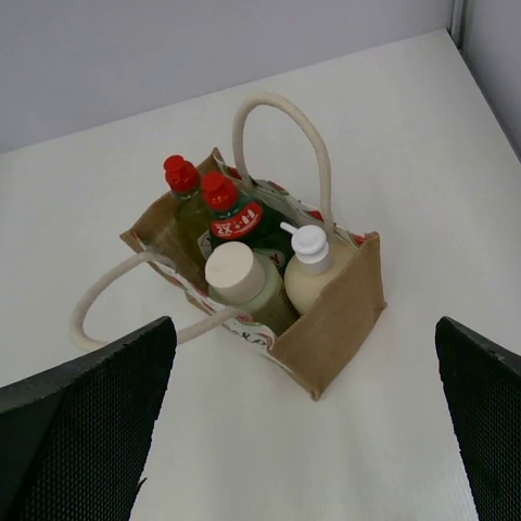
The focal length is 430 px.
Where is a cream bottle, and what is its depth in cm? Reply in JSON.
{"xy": [319, 261], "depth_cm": 36.7}
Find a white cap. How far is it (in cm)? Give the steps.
Location: (234, 274)
Edges: (213, 250), (257, 294)
Size in pixels = sqrt((257 - 213)^2 + (294 - 250)^2) = 62 px
Real size ≈ 5.6 cm
Distance from the camera = focal length * real size / size in pixels = 430 * 5.6 / 62 = 38.8 cm
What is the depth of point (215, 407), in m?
0.481
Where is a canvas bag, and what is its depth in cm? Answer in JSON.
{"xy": [315, 350], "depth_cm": 39.6}
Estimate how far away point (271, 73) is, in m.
0.735
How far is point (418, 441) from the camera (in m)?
0.426
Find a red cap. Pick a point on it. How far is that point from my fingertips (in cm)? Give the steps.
Where the fingertips would meet: pixel (303, 322), depth ≈ 14.9 cm
Red cap: pixel (220, 194), depth ≈ 36.6 cm
Forward = object depth - fingertip depth = 36.6 - 14.9 = 21.7 cm
Right of the fingertips ≈ -7.6 cm
Down from the fingertips ≈ -8.0 cm
Distance = sqrt(forward^2 + right^2 + down^2) = sqrt(21.7^2 + (-7.6)^2 + (-8.0)^2) = 24.3 cm
